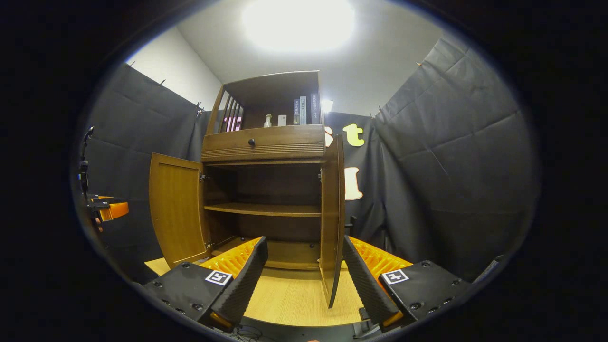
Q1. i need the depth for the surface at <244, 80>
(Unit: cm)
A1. About 71.2 cm.

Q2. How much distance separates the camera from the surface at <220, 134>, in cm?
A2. Roughly 62.2 cm from the viewpoint.

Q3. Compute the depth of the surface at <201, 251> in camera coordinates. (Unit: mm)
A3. Somewhere near 507 mm.

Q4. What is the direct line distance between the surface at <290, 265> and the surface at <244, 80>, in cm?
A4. 117.0 cm or so.

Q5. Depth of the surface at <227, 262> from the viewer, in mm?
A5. Roughly 91 mm from the viewpoint.

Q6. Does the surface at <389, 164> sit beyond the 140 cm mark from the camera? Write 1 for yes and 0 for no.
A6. 0

